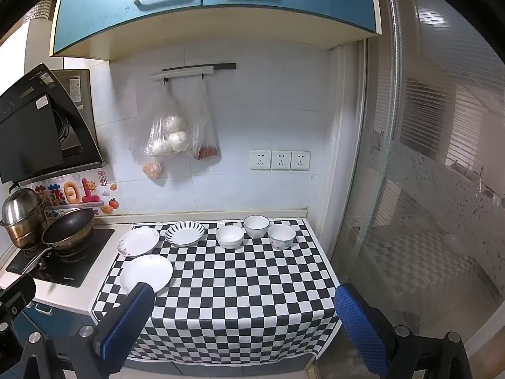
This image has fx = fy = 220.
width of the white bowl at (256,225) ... 100 millimetres
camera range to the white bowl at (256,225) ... 881 millimetres
